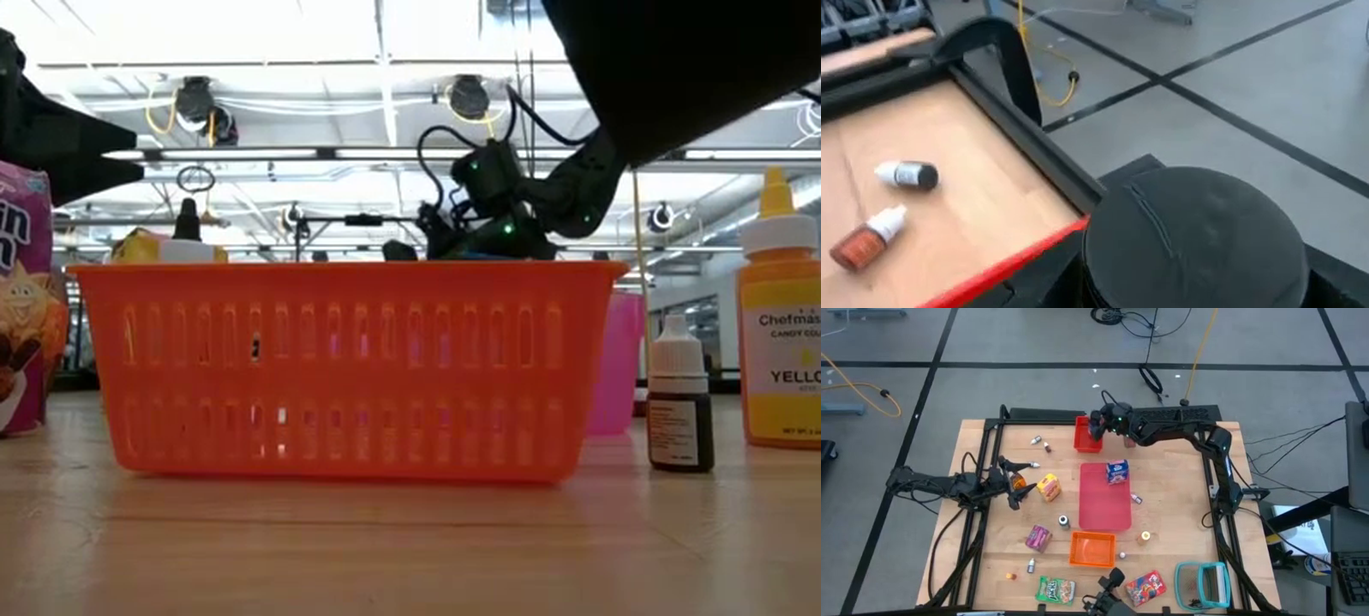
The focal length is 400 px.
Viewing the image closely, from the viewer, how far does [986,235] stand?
0.263 meters

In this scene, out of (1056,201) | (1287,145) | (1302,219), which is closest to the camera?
(1056,201)

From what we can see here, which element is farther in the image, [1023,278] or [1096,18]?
[1096,18]

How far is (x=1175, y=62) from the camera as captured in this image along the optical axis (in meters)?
2.303

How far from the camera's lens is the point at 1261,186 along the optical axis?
4.721ft

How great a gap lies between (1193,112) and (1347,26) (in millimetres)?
1364

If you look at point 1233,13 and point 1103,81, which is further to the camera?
point 1233,13

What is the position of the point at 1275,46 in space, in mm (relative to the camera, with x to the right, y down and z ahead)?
(1074, -640, 2317)

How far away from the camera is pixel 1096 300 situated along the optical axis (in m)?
0.071

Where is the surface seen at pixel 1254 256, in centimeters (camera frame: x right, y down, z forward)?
(3.0, 1.9, 7.1)

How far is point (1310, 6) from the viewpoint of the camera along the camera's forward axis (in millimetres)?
2731

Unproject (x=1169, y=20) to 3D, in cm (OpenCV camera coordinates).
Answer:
(52.3, -93.0, 280.9)

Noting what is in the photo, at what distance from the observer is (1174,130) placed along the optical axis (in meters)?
1.789

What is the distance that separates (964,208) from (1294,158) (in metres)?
1.526

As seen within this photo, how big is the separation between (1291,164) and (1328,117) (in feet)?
1.316

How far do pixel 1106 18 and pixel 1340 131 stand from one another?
6.180 ft

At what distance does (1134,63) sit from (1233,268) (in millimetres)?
2372

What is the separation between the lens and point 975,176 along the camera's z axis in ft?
1.031

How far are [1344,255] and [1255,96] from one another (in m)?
0.970

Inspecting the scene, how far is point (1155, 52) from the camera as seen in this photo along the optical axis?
7.997 ft

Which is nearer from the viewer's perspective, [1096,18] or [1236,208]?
[1236,208]

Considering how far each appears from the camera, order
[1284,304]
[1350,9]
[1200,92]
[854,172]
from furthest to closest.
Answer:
1. [1350,9]
2. [1200,92]
3. [854,172]
4. [1284,304]

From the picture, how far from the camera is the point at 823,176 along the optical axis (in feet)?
1.117
